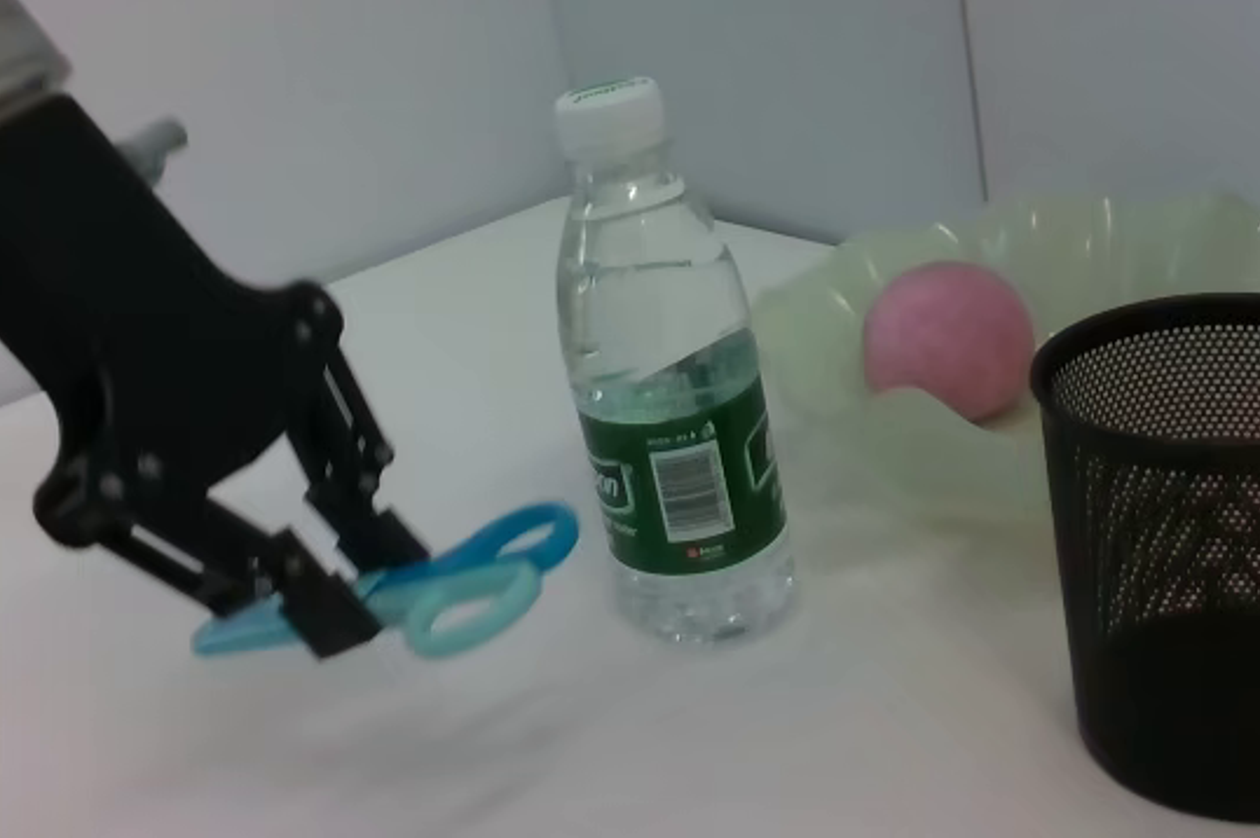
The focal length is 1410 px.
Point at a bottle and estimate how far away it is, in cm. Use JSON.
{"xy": [654, 321], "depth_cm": 42.1}
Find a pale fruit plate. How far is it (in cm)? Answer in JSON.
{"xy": [1083, 258], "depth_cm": 58.4}
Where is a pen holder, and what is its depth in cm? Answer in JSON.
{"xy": [1176, 403], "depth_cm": 38.0}
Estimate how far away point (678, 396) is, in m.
0.424
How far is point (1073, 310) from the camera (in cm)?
58.2
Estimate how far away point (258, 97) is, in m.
0.880
